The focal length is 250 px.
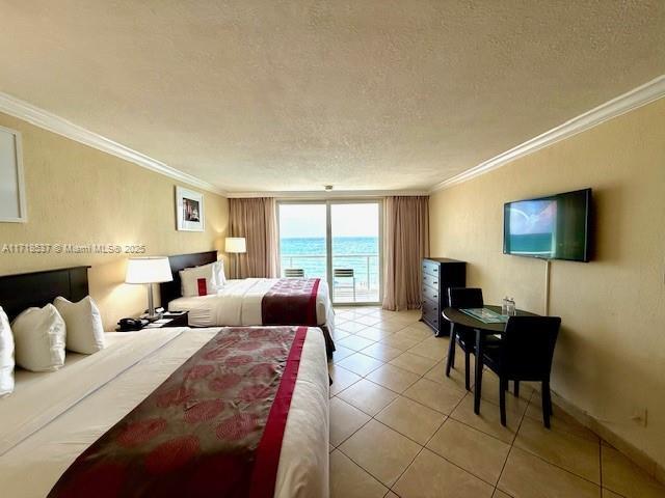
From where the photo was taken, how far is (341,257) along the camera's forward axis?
553 cm

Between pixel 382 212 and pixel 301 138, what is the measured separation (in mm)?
3174

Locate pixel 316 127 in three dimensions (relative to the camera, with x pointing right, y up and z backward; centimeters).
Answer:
(-13, 99, -207)

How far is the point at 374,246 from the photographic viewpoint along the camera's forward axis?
5.69 m

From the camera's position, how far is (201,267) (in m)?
3.67

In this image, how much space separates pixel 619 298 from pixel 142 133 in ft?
12.7

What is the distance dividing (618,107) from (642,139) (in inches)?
10.5

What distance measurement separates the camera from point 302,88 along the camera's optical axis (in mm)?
1542

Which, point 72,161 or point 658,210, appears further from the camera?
point 72,161

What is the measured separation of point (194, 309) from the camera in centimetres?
306

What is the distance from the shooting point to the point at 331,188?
462 centimetres

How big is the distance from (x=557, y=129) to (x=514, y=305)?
165cm

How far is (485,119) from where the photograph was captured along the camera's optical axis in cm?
198

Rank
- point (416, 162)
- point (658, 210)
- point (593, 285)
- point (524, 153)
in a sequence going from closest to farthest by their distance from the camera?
point (658, 210), point (593, 285), point (524, 153), point (416, 162)

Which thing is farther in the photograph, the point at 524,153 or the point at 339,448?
the point at 524,153

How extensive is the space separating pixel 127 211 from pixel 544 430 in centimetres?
421

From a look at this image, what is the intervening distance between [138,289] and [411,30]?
10.9 ft

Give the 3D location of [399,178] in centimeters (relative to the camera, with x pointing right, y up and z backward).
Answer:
(105, 110, -401)

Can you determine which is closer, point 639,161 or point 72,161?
point 639,161

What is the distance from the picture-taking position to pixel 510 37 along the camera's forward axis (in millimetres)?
1159

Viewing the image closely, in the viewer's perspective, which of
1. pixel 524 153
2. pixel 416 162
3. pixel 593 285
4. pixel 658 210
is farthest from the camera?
pixel 416 162

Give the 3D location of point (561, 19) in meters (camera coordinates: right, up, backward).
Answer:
(0.96, 0.96, -1.07)

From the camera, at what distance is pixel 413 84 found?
151cm
